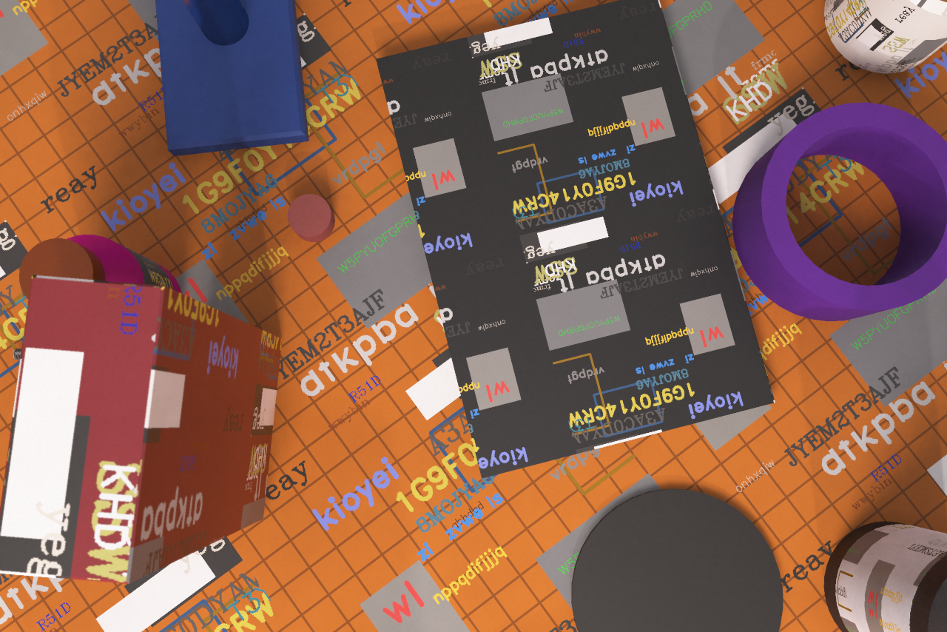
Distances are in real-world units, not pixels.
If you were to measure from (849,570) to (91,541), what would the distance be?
0.337m

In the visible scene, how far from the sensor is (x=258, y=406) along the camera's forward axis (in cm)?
43.8

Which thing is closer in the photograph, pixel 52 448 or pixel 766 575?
pixel 52 448

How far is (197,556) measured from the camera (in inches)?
18.44

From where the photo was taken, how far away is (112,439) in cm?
28.6

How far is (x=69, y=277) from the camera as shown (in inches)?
15.14

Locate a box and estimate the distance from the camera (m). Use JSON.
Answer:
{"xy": [132, 431], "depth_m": 0.286}

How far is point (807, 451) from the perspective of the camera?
1.564 ft

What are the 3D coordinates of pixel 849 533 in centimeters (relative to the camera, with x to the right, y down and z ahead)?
(18.8, 10.8, 47.2)

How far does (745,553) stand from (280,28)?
0.353m

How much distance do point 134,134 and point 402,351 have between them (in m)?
0.180

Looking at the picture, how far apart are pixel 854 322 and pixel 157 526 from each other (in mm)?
353

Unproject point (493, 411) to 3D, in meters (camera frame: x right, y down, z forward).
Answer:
(0.010, 0.047, 0.466)

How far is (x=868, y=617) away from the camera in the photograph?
16.48 inches

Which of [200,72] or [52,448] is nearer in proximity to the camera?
[52,448]

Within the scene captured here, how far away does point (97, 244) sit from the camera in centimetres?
40.7

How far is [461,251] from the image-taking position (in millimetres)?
475
